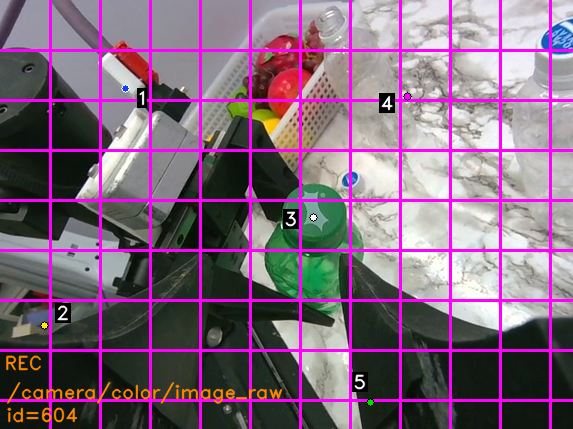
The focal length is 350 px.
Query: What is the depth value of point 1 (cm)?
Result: 14.1
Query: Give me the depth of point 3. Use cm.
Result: 15.6
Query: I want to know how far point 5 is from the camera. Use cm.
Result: 9.3
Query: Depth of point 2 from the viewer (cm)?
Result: 175.3
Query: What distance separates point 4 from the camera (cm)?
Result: 51.4
